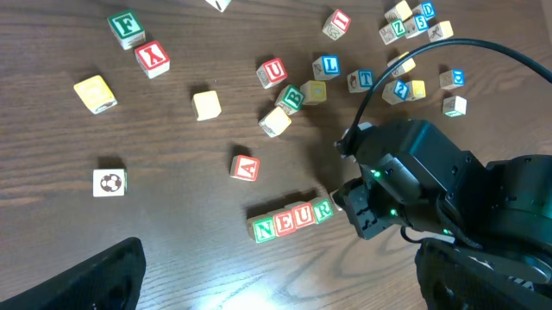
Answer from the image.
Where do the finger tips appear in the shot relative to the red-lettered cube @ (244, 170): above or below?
Below.
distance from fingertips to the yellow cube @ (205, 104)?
About 29.7 centimetres.
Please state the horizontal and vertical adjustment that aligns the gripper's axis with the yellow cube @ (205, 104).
Left 9.3 centimetres, down 2.8 centimetres.
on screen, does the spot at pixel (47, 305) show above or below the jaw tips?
Below.
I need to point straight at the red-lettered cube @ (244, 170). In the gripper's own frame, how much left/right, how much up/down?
Left 4.4 centimetres, down 11.1 centimetres.
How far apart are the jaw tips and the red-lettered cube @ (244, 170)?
About 28.2 centimetres.
